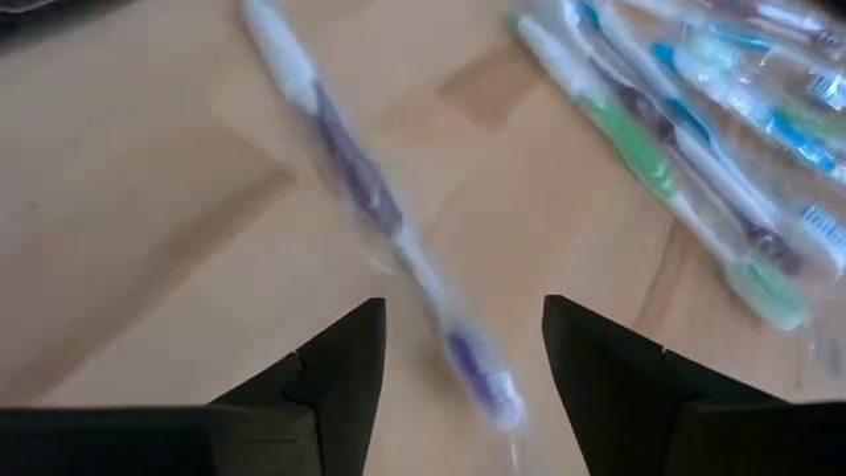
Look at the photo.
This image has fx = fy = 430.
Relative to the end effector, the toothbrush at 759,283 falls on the right.
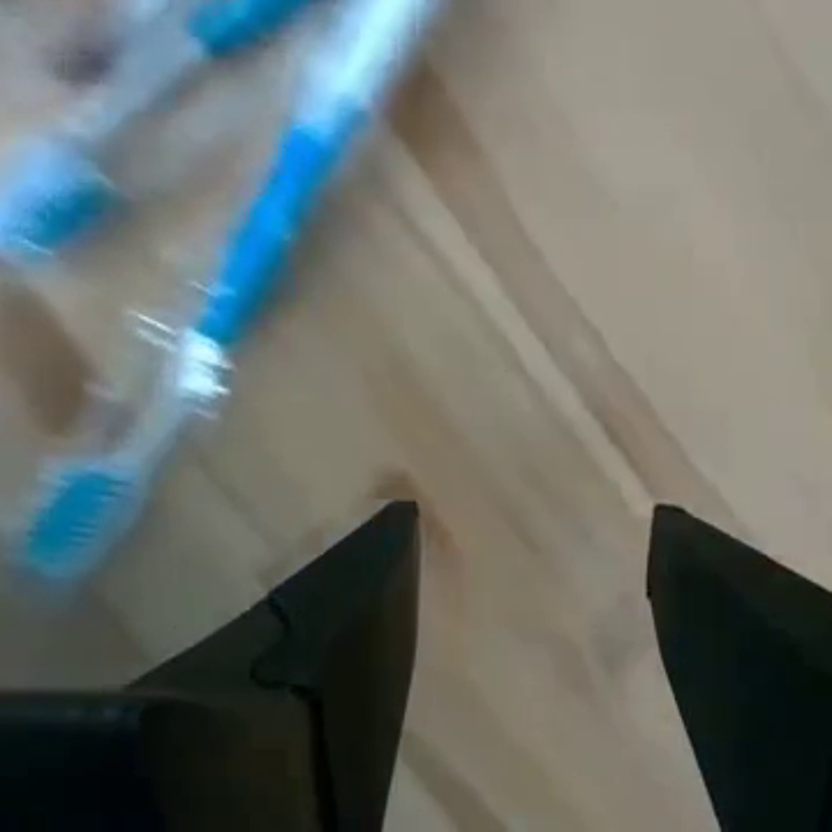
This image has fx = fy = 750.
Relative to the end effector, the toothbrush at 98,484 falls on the left.
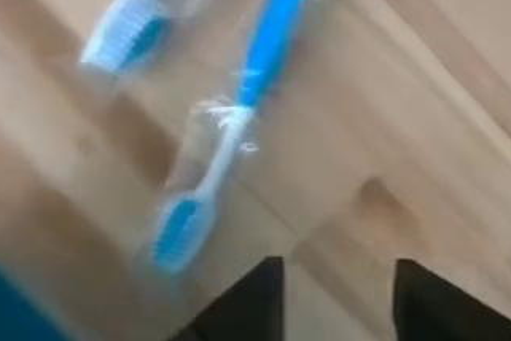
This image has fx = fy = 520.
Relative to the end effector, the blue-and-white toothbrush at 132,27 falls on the left.
